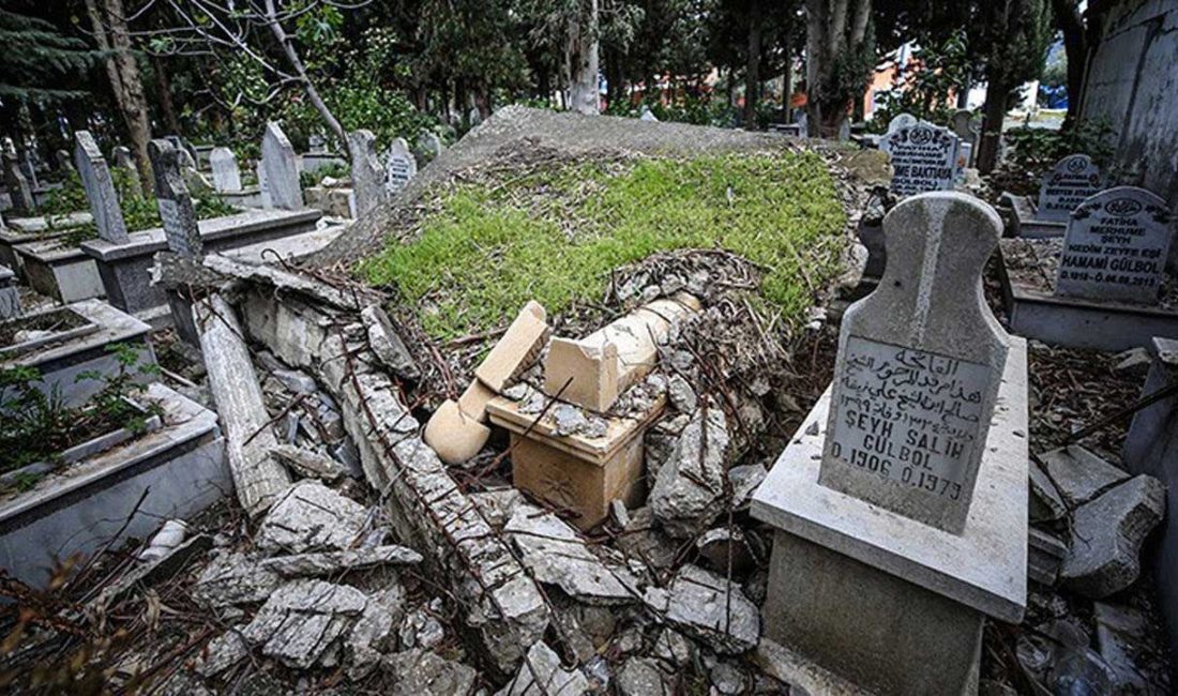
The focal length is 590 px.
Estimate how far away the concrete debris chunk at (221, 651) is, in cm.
239.6
